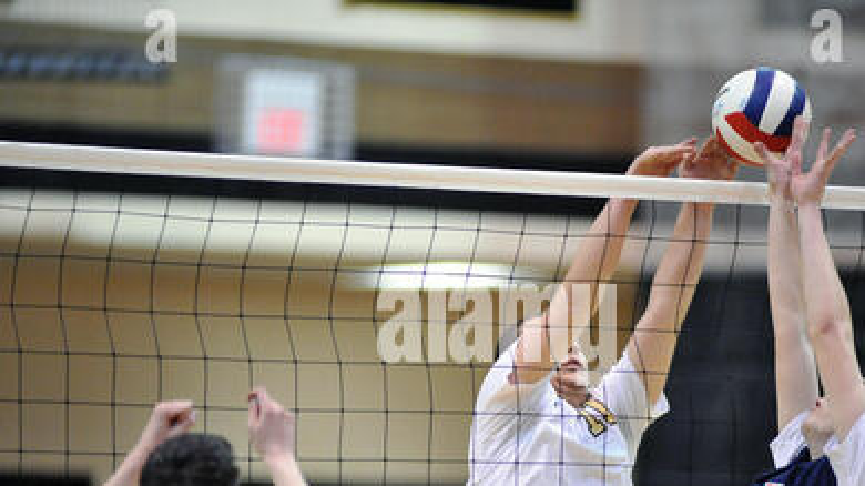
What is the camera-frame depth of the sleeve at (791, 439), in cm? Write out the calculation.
Opposite edges: (770, 451), (808, 412)
Real size across the view ≈ 16.3 cm
Apparent size = sqrt((808 - 770)^2 + (451 - 412)^2) = 54 px
Focal length ≈ 2860 px
Distance from the camera = focal length * real size / apparent size = 2860 * 16.3 / 54 = 863.3 cm
